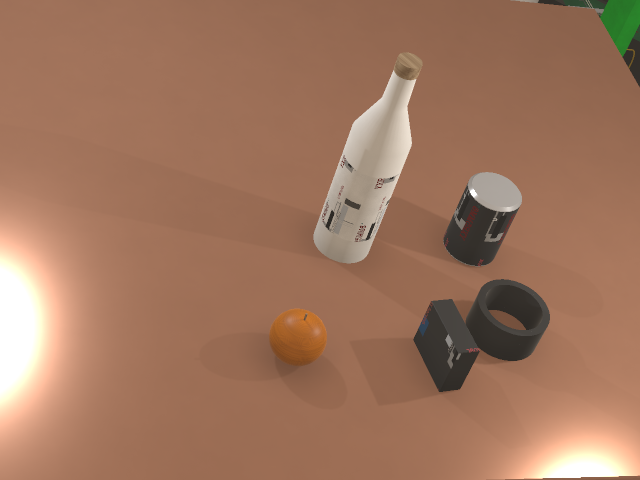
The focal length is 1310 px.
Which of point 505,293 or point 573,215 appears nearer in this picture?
point 505,293

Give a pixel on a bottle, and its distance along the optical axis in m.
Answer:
[368,169], 1.585 m

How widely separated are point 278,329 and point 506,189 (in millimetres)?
388

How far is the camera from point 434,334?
157.5 centimetres

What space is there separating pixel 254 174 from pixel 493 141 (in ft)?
1.320

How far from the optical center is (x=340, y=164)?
5.317 feet

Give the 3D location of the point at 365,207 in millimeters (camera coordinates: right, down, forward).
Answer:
(56, -40, 1626)

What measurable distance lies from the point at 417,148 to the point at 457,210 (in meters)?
0.204

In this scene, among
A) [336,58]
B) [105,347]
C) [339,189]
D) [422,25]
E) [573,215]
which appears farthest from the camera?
[422,25]

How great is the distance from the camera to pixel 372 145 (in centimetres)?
156.5

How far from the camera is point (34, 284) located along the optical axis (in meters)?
1.531

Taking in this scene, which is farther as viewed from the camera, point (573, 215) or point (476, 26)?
point (476, 26)

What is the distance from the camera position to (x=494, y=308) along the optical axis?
1.701 metres

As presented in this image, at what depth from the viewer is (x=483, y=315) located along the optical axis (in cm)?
162.2

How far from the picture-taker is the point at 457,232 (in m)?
1.728

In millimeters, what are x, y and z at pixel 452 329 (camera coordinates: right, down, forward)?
(156, 106, 1551)

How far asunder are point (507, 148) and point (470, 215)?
29.4 cm

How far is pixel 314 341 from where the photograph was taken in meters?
1.509
